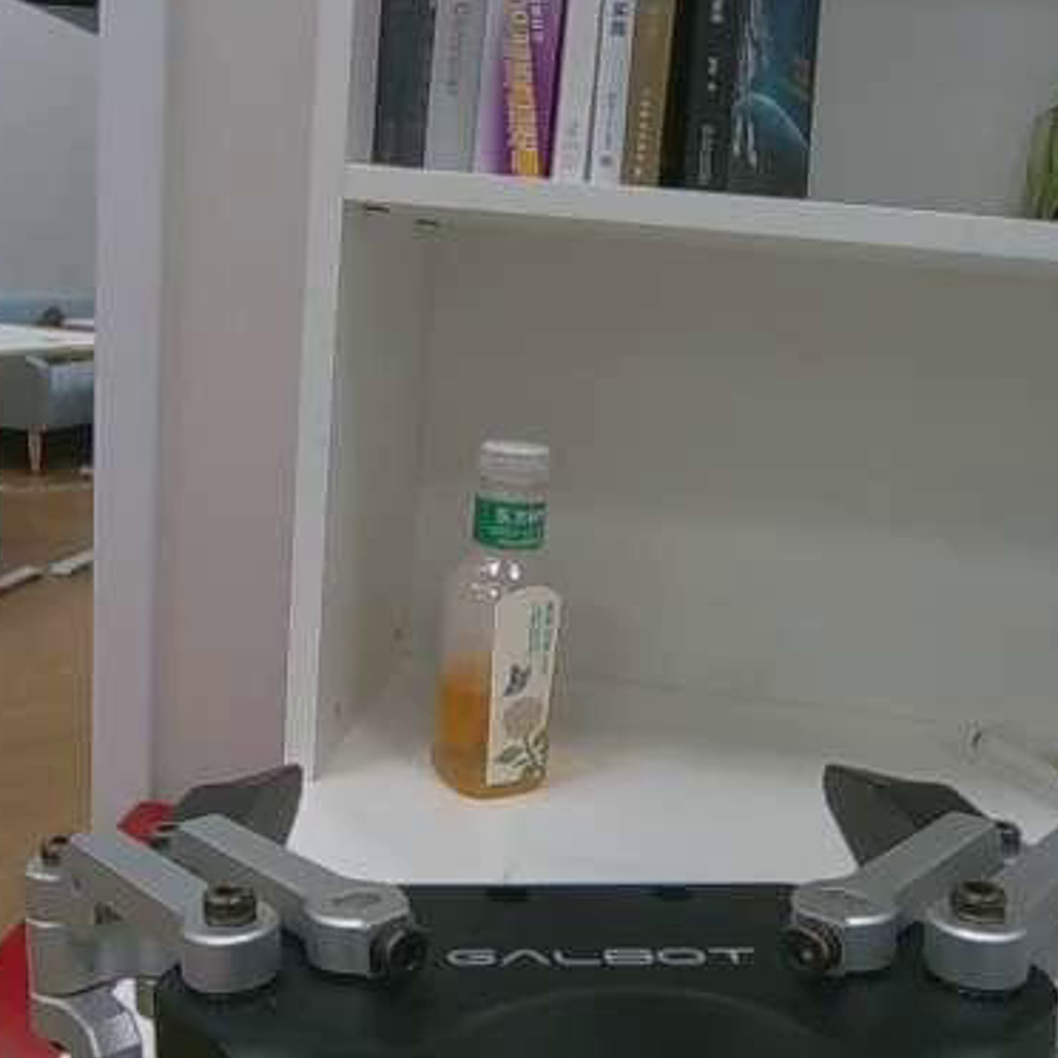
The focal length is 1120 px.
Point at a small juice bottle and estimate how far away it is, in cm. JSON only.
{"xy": [499, 615], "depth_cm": 62.2}
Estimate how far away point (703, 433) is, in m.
0.82
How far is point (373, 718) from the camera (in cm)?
75.5
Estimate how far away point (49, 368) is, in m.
4.95
